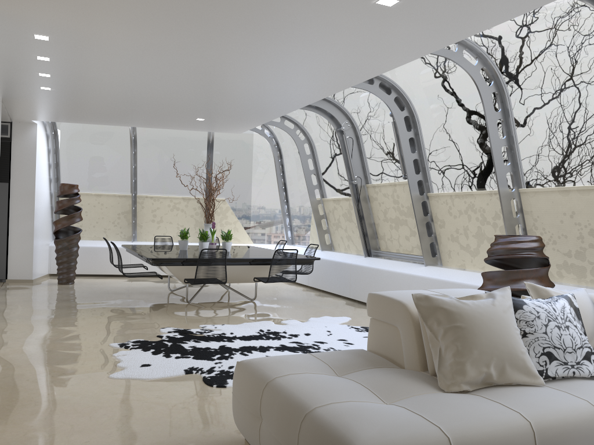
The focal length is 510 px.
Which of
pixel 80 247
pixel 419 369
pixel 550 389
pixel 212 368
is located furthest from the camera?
pixel 80 247

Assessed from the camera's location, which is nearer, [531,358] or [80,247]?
[531,358]

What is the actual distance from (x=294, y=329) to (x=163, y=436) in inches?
122

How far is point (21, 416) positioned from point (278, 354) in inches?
89.6

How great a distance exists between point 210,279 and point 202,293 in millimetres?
1894

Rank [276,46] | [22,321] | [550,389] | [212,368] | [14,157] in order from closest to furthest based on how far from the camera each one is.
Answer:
[550,389] < [212,368] < [276,46] < [22,321] < [14,157]

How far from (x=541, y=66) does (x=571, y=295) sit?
2.85 meters

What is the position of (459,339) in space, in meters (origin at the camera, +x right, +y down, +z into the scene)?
(0.84, 0.61, 2.67)

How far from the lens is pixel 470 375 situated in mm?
2589

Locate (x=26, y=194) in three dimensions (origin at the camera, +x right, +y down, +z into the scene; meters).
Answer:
(-4.92, -0.50, 9.34)

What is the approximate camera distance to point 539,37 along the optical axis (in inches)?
191

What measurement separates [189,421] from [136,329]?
9.26ft

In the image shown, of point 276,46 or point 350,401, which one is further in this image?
point 276,46

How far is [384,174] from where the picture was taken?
7.96 meters

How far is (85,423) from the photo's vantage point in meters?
3.19

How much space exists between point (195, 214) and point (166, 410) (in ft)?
26.2

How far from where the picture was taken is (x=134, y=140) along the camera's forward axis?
1053 cm

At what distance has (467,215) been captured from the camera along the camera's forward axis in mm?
6504

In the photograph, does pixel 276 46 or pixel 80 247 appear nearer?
pixel 276 46

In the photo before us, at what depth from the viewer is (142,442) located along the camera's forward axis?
295 cm

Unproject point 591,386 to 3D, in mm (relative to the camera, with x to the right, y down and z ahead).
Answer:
(1535, 857, 2682)

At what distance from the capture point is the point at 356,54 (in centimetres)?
490

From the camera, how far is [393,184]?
25.2 feet
